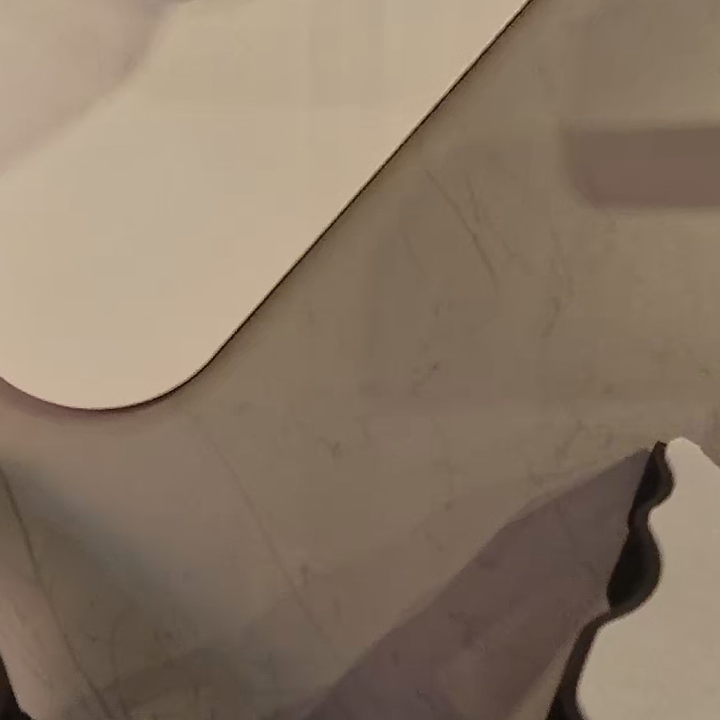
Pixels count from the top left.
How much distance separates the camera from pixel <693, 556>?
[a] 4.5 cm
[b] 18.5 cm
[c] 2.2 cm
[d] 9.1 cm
[d] 9.1 cm
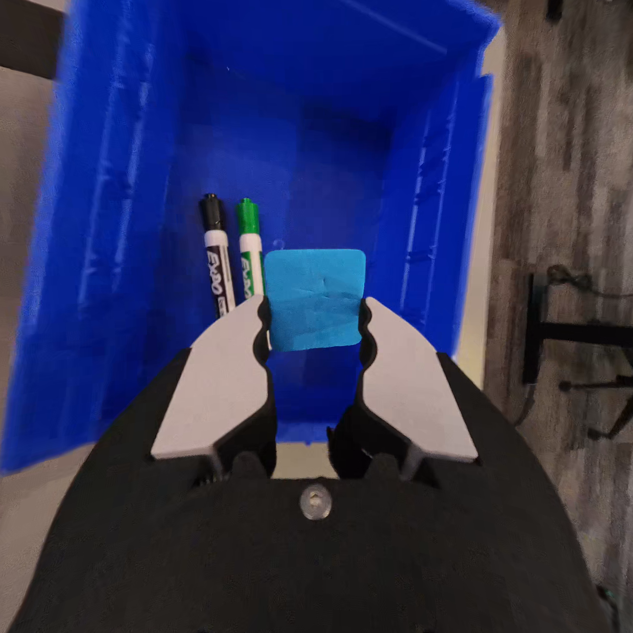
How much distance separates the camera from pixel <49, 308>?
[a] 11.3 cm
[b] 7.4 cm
[a] 11.3 cm
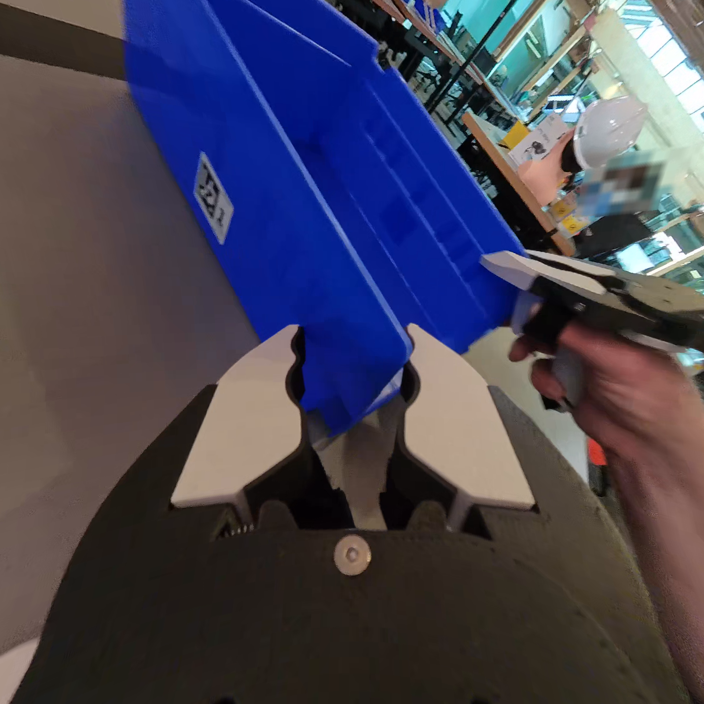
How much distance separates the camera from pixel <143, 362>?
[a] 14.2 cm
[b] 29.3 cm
[a] 14.2 cm
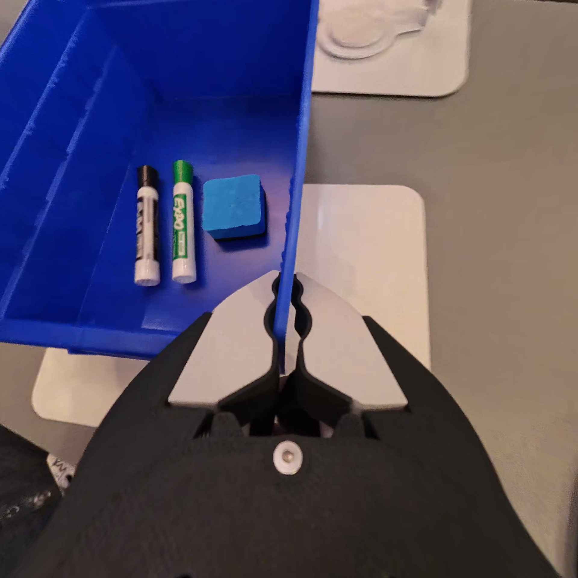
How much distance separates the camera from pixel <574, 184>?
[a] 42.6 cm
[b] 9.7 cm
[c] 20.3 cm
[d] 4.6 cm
[c] 20.3 cm
